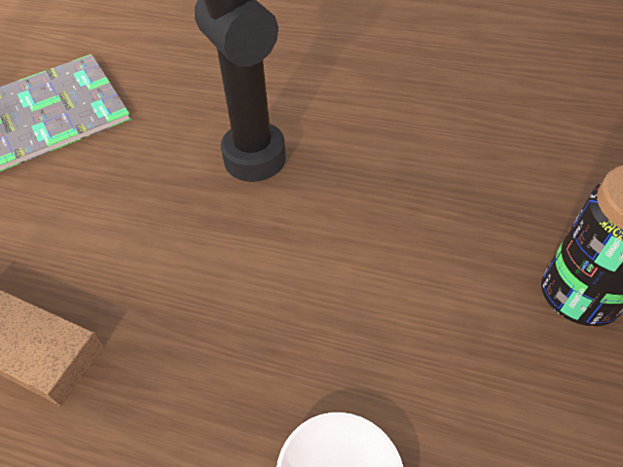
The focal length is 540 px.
The estimated distance from the book at (22, 121) to the box at (18, 341) is 0.349 m.
Of the spot at (543, 249) and the jar at (618, 243), the one in front from the camera's view is the jar at (618, 243).
Going straight from the spot at (543, 249) to the spot at (398, 384) covers 0.216 m.
Relative to the camera, the box at (18, 341) sits at a depth of 0.476 m.
